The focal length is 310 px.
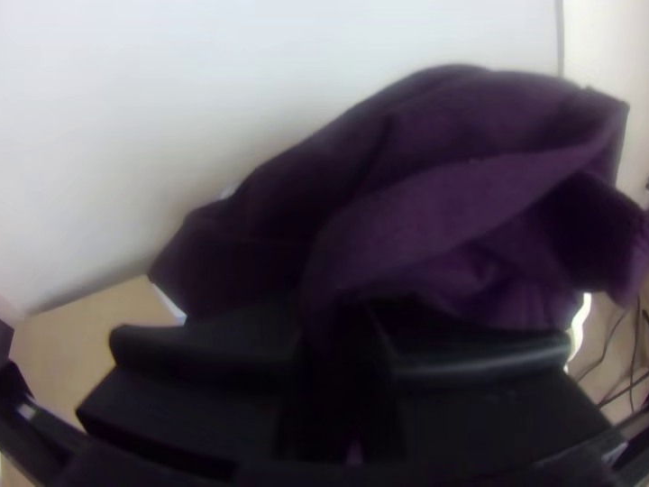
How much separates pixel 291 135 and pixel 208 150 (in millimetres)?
125

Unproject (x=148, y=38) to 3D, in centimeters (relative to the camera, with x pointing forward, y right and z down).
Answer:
(27.2, -22.4, -24.1)

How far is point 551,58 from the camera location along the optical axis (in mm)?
321

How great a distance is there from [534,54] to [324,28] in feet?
1.06

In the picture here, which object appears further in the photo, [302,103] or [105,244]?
[105,244]

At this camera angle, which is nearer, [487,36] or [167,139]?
[487,36]

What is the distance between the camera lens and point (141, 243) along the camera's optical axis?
549mm

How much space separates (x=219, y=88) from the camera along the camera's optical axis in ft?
1.14

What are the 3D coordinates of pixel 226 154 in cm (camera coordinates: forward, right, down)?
(42.7, -14.5, -12.7)

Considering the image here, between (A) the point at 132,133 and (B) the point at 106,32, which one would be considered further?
(A) the point at 132,133

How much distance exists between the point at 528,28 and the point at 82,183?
76.5 centimetres

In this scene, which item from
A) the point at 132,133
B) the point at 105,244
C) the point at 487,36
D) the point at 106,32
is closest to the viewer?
the point at 106,32

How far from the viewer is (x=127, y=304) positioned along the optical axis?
1.264 feet

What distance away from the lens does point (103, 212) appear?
474 mm

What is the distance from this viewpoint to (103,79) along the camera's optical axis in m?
0.30

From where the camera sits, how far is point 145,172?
1.402 ft

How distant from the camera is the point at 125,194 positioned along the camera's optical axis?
0.45m

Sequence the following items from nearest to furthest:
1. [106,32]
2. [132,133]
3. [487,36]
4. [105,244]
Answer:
[106,32] < [487,36] < [132,133] < [105,244]

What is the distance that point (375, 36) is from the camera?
31.3 cm

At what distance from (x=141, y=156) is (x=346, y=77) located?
1.070ft

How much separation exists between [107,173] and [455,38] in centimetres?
56.7

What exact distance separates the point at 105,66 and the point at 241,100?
207mm

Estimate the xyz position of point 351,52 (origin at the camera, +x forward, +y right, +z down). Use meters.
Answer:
(0.329, 0.032, -0.234)
